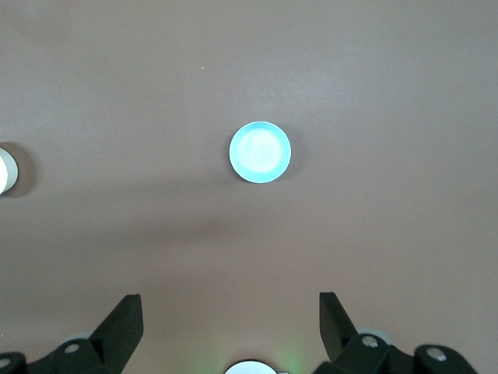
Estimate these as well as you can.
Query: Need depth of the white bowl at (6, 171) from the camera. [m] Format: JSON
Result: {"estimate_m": 0.592}
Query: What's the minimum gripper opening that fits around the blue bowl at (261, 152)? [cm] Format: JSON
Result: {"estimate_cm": 12.3}
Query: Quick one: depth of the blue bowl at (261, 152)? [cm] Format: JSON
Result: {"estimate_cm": 61.2}
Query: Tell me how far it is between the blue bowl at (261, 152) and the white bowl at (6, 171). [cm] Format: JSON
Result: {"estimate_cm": 50.7}
